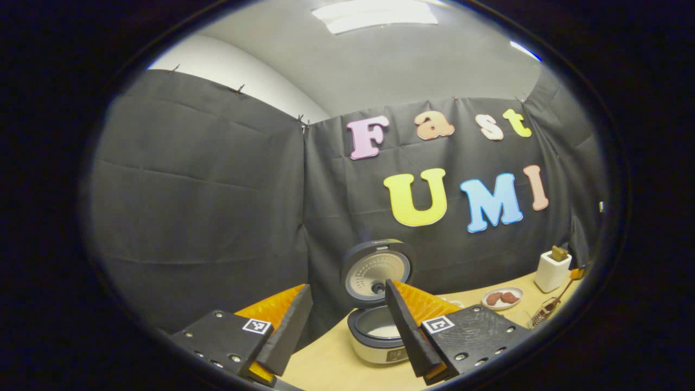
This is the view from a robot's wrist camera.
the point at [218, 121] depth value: 65 cm
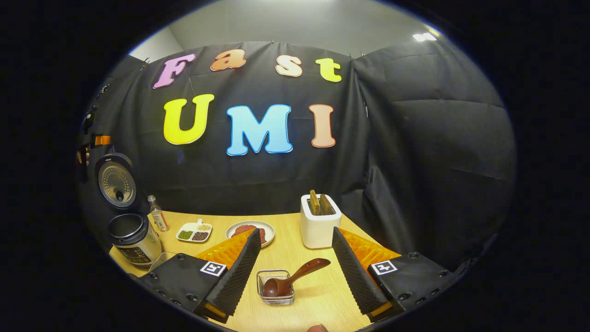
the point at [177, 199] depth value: 65 cm
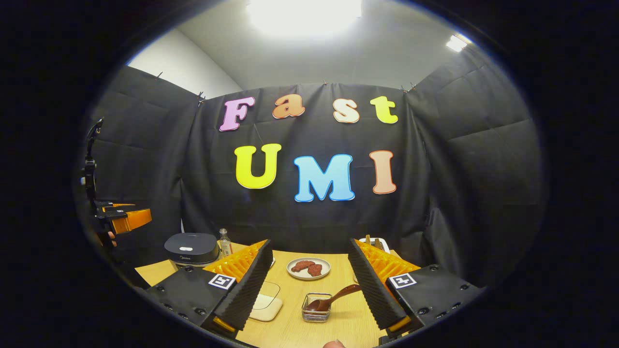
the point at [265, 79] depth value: 252 cm
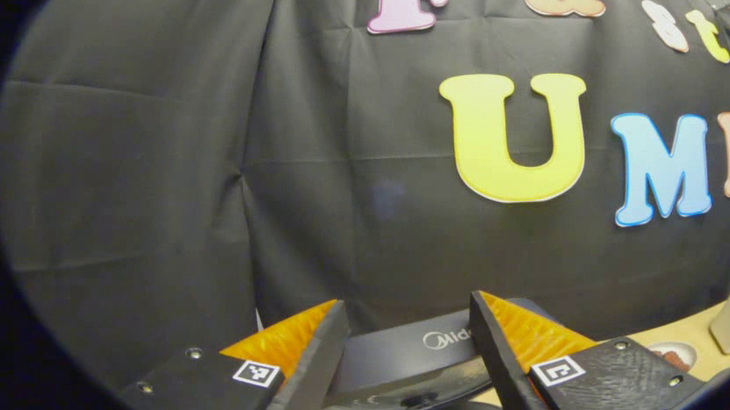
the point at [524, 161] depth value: 52 cm
